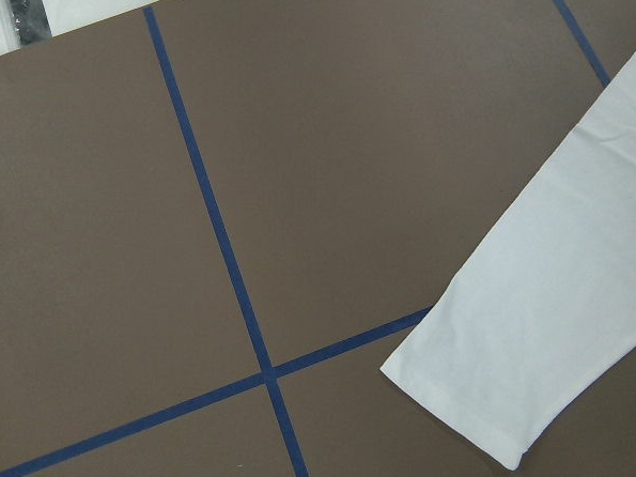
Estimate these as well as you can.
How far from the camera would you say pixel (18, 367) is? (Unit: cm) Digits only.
43.6
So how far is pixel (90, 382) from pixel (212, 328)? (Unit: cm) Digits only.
11.3
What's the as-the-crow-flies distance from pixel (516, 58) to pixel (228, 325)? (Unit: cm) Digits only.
38.0
